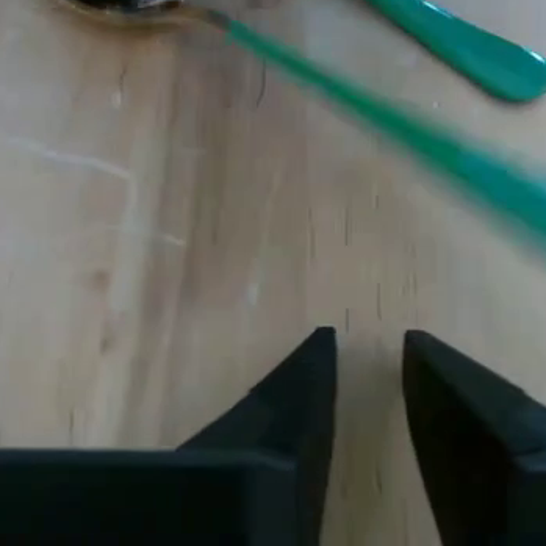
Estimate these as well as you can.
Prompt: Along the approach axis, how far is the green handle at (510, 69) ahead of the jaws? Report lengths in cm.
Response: About 6.3 centimetres.

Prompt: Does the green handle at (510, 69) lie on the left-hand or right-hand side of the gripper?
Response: Right.

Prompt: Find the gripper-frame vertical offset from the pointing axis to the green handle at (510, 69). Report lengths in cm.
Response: Up by 6.0 centimetres.

